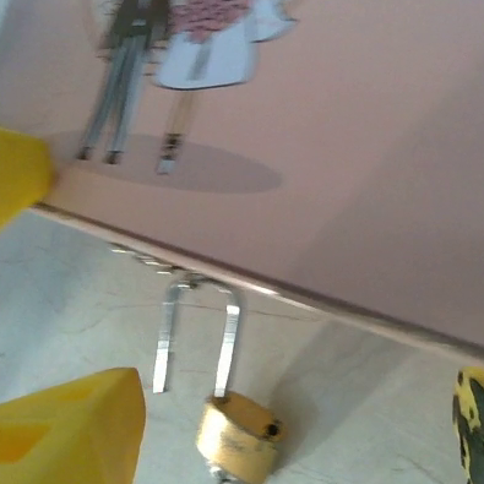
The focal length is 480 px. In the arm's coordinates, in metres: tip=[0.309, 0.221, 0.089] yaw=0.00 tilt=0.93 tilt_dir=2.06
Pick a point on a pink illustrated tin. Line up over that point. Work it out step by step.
Pink illustrated tin: pixel (455, 101)
Spot straight below the gripper: (426, 384)
Gap right in the picture ~ 0.038 m
Gap up in the picture ~ 0.047 m
Picture right, in the arm's axes = (cos(yaw), sin(yaw)) = (cos(0.00), sin(0.00)) = (1.000, 0.000)
Picture up, in the arm's axes = (-sin(yaw), cos(yaw)) = (0.000, 1.000)
Move = gap right * picture right + gap up * picture up = 0.038 * (1.000, 0.000) + 0.047 * (0.000, 1.000) = (0.038, 0.047) m
Target = tip + move = (0.309, 0.221) + (0.038, 0.047) = (0.347, 0.268) m
Length of the move = sqrt(0.038**2 + 0.047**2) = 0.060 m
Already lined up (within 0.02 m)? 0.060 >= 0.02, so no
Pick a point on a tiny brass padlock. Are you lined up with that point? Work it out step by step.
Tiny brass padlock: pixel (237, 438)
Spot straight below the gripper: (426, 384)
Gap right in the picture ~ -0.062 m
Gap up in the picture ~ -0.017 m
Picture right, in the arm's axes = (cos(yaw), sin(yaw)) = (cos(0.00), sin(0.00)) = (1.000, 0.000)
Picture up, in the arm's axes = (-sin(yaw), cos(yaw)) = (0.000, 1.000)
Move = gap right * picture right + gap up * picture up = -0.062 * (1.000, 0.000) + (-0.017) * (0.000, 1.000) = (-0.062, -0.017) m
Target = tip + move = (0.309, 0.221) + (-0.062, -0.017) = (0.247, 0.204) m
Length of the move = sqrt((-0.062)**2 + (-0.017)**2) = 0.064 m
Lined up (within 0.02 m)? 0.064 >= 0.02, so no
